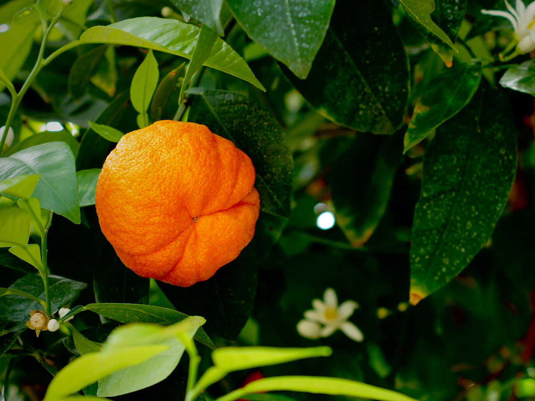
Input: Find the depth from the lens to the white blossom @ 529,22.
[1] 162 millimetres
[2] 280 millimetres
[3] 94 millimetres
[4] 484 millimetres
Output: 2
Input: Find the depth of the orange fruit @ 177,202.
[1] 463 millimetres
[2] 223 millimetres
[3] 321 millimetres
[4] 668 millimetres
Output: 2
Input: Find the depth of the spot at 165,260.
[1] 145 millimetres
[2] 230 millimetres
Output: 2
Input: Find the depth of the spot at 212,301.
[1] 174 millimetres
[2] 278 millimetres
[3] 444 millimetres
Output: 2
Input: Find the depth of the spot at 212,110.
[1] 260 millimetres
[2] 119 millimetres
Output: 1
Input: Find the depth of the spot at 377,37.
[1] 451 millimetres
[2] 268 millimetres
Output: 2
